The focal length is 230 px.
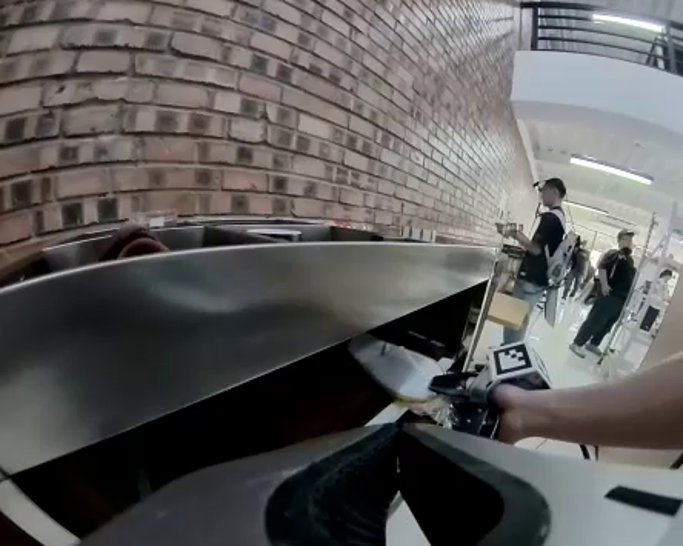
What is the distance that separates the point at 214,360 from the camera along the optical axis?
113 millimetres

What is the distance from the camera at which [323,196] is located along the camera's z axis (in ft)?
2.451

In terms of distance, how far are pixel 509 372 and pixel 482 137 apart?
182.7cm

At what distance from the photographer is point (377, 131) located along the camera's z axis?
0.814 m

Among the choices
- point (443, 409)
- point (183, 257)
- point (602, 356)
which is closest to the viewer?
point (183, 257)

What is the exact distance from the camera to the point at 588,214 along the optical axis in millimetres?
2778

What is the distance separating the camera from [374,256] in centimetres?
18.2

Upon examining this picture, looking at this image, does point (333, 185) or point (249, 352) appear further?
point (333, 185)

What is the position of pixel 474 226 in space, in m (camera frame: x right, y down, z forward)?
(1.070, -0.419, 1.716)

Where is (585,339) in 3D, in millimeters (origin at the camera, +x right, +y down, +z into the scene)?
(2960, 700, 1780)

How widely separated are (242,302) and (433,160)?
124.5 centimetres

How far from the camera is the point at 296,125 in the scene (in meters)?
0.624

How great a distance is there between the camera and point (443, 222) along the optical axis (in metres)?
1.323

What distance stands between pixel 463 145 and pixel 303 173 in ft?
3.762

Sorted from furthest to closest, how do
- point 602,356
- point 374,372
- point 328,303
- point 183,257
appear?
point 602,356
point 374,372
point 328,303
point 183,257

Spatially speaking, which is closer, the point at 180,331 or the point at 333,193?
the point at 180,331

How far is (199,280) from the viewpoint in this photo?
10.3cm

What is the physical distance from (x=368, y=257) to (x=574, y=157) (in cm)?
415.4

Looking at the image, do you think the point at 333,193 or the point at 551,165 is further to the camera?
the point at 551,165

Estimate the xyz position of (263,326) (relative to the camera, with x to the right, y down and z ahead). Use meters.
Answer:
(-0.045, 0.029, 0.130)

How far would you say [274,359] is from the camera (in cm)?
13.7

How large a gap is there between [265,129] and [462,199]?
1.320 m

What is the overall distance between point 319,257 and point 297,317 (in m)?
0.039
